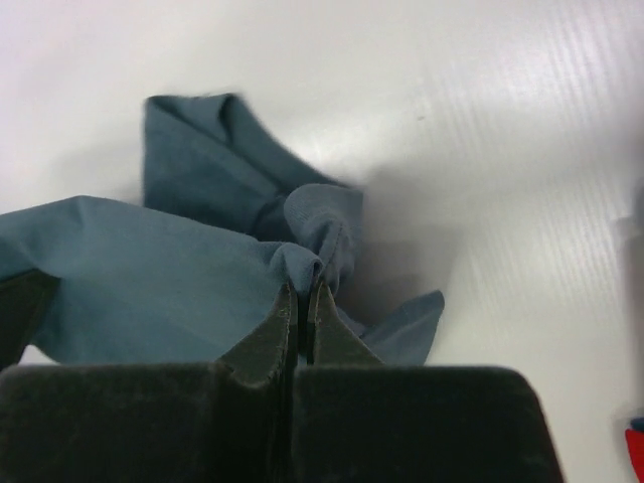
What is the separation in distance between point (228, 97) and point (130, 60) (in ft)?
0.271

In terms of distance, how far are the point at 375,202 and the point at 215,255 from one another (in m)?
0.101

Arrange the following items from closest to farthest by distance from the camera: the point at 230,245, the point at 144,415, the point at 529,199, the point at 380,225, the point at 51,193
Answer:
the point at 144,415, the point at 230,245, the point at 529,199, the point at 380,225, the point at 51,193

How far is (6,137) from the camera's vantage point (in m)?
0.332

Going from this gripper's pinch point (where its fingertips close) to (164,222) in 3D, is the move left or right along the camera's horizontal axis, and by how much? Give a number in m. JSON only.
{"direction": "left", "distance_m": 0.073}

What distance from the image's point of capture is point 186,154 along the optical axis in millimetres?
266

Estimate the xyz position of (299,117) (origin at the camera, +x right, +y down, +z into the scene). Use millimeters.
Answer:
(-15, -77, 240)

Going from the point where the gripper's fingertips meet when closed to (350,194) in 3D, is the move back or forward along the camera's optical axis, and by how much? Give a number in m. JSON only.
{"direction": "forward", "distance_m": 0.072}

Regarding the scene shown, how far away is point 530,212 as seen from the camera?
0.211 meters

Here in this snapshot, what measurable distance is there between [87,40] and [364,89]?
8.19 inches

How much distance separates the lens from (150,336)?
24.1 cm

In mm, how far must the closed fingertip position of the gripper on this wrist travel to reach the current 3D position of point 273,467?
86

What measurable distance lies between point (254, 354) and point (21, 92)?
13.91 inches

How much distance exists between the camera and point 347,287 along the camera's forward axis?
10.19 inches

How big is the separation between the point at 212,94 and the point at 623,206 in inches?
9.58

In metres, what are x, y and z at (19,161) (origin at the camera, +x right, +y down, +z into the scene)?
(-0.262, -0.070, 0.334)

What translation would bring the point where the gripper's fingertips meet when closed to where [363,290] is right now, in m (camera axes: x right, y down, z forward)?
(0.031, 0.010, 0.107)

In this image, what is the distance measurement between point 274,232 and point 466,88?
5.45 inches

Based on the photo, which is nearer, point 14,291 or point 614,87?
point 614,87

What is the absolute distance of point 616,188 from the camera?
0.194 meters

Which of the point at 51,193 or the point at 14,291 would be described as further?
the point at 51,193

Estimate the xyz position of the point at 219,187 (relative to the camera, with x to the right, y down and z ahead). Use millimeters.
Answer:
(-70, -38, 265)

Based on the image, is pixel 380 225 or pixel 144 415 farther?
pixel 380 225

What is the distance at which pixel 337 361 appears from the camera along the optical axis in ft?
0.263

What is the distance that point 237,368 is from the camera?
0.077 metres

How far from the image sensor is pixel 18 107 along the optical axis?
0.318m

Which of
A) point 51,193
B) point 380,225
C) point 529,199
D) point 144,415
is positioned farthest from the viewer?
point 51,193
